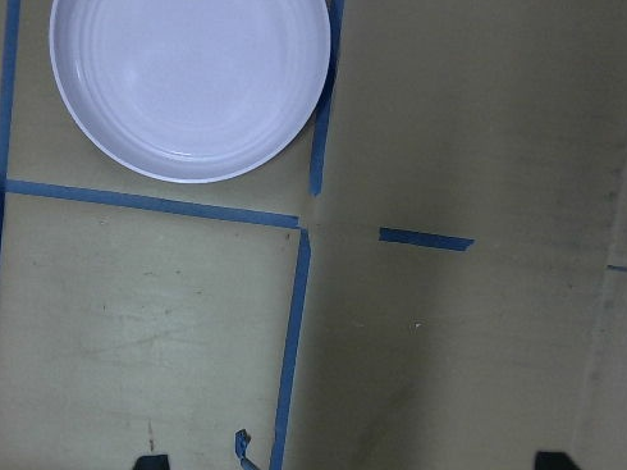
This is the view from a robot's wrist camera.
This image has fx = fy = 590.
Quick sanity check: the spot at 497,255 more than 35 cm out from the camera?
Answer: yes
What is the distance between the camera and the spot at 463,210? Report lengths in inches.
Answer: Estimated at 18.1 in.
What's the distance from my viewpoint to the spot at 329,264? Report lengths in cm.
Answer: The camera is 46.4 cm from the spot at 329,264.
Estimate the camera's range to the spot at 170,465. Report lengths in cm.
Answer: That's 48.0 cm.
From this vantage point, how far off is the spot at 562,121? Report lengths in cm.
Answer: Its depth is about 45.4 cm.
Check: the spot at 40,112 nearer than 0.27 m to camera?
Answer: no
